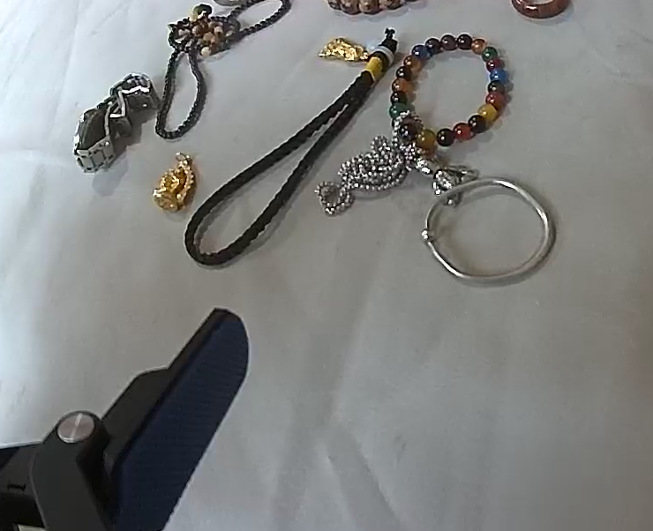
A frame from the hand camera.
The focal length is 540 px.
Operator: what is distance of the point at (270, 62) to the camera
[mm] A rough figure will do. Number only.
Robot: 281
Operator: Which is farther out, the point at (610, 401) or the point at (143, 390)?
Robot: point at (610, 401)
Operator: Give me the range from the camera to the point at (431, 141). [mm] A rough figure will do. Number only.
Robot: 223
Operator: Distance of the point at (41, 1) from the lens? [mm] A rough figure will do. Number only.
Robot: 429
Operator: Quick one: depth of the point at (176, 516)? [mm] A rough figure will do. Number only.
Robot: 190
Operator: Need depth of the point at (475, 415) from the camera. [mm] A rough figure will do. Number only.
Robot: 174
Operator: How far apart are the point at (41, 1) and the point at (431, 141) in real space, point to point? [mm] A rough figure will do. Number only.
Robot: 433
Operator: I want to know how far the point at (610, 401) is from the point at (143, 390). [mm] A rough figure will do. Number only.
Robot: 145
